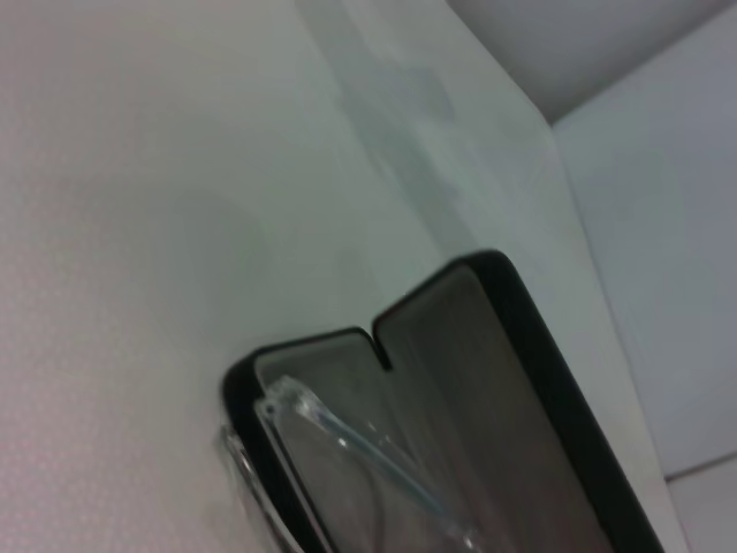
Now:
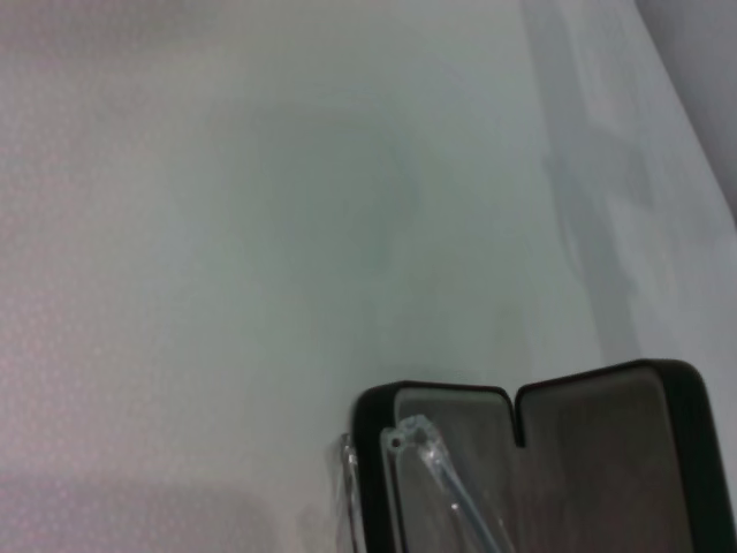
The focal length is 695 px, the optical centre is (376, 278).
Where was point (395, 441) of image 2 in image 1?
[269, 408]
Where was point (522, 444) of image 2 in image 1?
[389, 368]
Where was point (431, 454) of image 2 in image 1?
[305, 406]
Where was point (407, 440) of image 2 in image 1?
[279, 403]
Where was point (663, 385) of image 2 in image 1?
[477, 275]
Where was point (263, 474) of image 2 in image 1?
[152, 487]
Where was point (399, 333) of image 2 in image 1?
[247, 316]
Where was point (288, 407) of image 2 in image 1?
[156, 420]
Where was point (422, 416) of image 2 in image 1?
[286, 377]
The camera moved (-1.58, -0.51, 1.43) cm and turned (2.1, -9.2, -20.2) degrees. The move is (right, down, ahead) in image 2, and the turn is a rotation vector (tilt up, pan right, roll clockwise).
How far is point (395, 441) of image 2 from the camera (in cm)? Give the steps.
In image 1: (269, 408)
Lens distortion: small
Without the rotation = (269, 408) rotated by (-2.1, 9.2, 20.2) degrees = (337, 406)
Shift in x = 337 − 395 = -58 px
Pixels from centre = 337 − 376 = -39 px
Depth = (focal length × move right − pixels from centre × move ahead) / shift = (695 × (-1.58) − (-39) × 1.43) / (-58) = (-1098.1 − (-55.77)) / (-58) = -1042.33 / (-58) = 18.0 cm
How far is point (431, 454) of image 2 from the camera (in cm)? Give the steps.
In image 1: (305, 406)
Lens distortion: small
Without the rotation = (305, 406) rotated by (-2.1, 9.2, 20.2) degrees = (370, 418)
Shift in x = 370 − 431 = -61 px
Pixels from centre = 370 − 376 = -6 px
Depth = (focal length × move right − pixels from centre × move ahead) / shift = (695 × (-1.58) − (-6) × 1.43) / (-61) = (-1098.1 − (-8.58)) / (-61) = -1089.52 / (-61) = 17.9 cm
